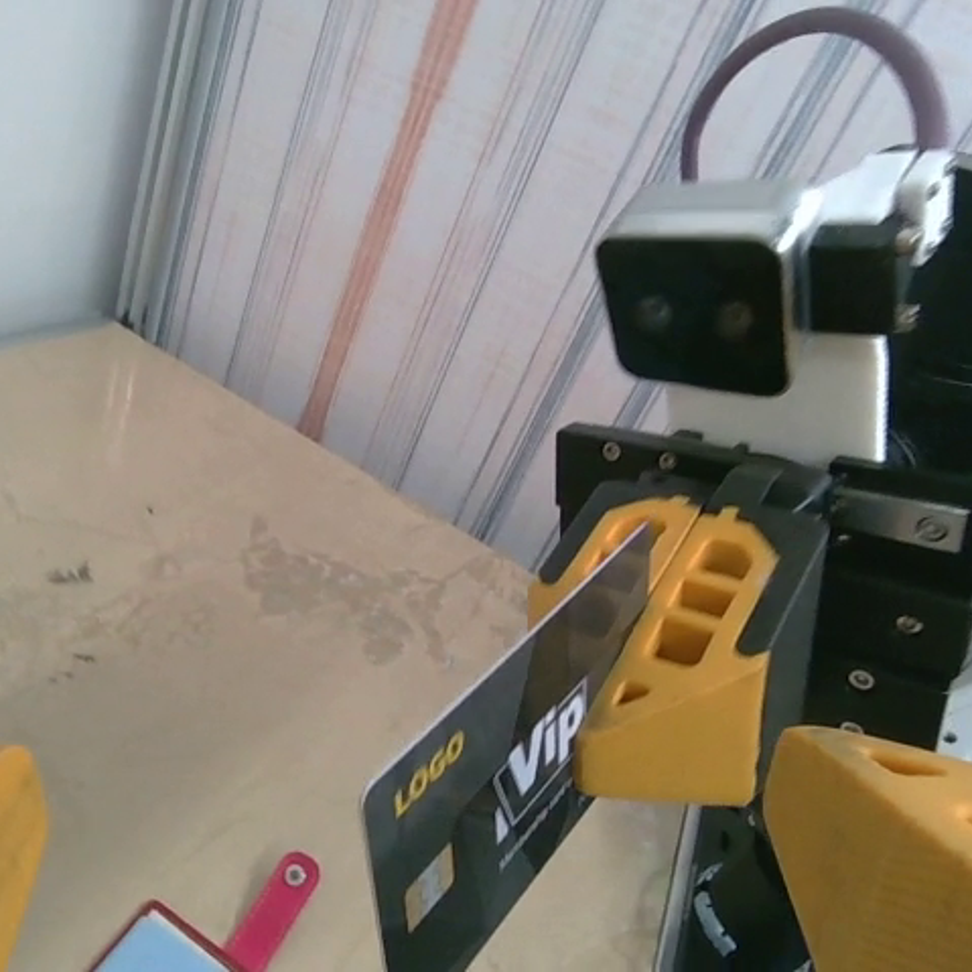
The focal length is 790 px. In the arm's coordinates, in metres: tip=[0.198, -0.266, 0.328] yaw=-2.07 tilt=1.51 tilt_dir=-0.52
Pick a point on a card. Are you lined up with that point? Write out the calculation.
Card: at (504, 796)
Going straight down, the gripper lands at: (368, 822)
Offset right in the picture ≈ 0.028 m
Offset up in the picture ≈ 0.022 m
Picture right, in the arm's axes = (cos(yaw), sin(yaw)) = (cos(-2.07), sin(-2.07)) = (-0.479, -0.878)
Picture up, in the arm's axes = (-sin(yaw), cos(yaw)) = (0.878, -0.479)
Move = offset right × picture right + offset up × picture up = 0.028 × (-0.479, -0.878) + 0.022 × (0.878, -0.479) = (0.006, -0.035) m
New position = tip + move = (0.198, -0.266) + (0.006, -0.035) = (0.204, -0.301) m
Length of the move = √(0.006² + (-0.035)²) = 0.036 m
Lined up (within 0.02 m)? 0.036 ≥ 0.02, so no
